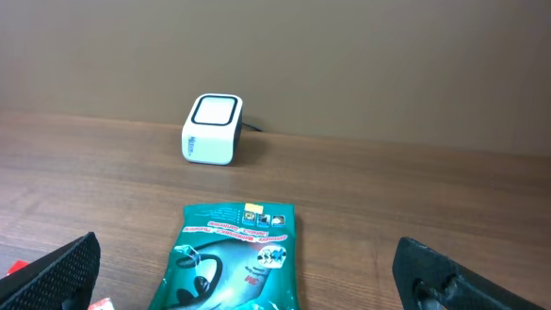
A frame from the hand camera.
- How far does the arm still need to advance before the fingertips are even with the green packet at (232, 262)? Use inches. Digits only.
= 6
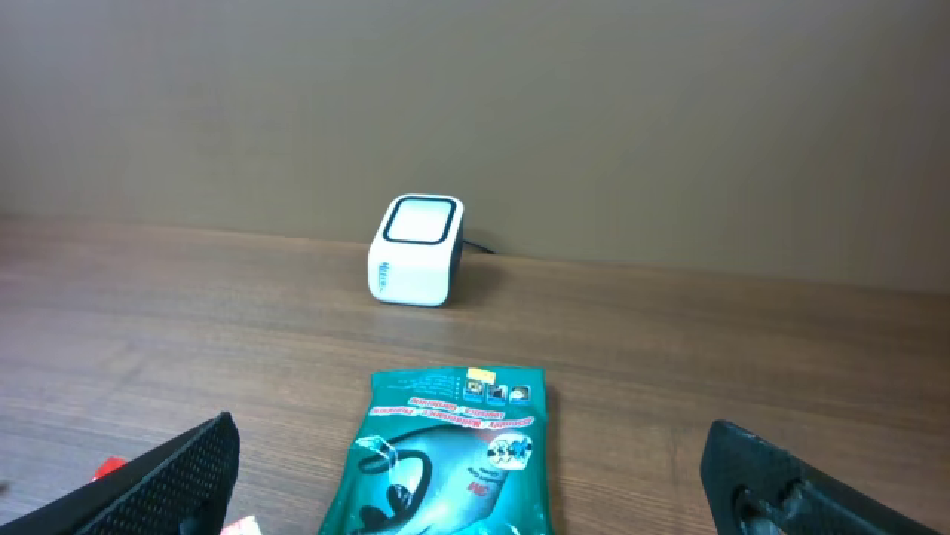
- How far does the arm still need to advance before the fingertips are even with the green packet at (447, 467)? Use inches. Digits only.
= 6
